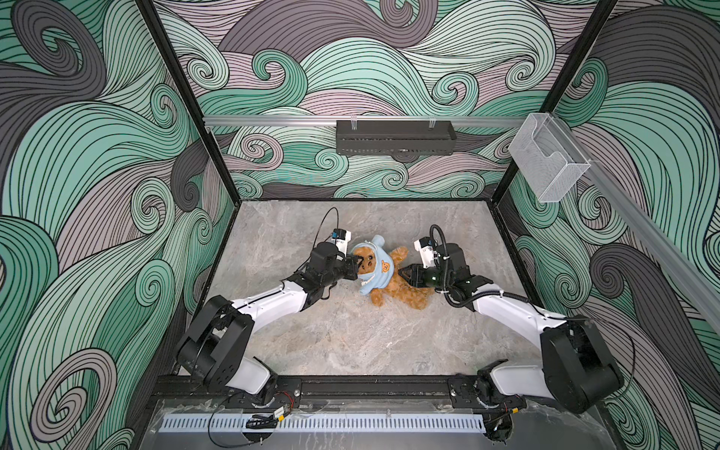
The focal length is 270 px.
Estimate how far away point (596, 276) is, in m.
0.767
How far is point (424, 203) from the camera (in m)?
1.223
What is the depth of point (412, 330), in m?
0.863
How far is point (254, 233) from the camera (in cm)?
111.6
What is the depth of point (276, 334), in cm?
85.7
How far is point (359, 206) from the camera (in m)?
1.218
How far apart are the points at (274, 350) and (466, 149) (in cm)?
99.7
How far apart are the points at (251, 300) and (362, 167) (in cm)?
77.7
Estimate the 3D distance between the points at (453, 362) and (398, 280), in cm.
28.1
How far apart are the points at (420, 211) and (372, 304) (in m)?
0.496
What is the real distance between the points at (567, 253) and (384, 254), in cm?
58.3
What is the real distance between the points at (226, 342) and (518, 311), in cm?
52.3
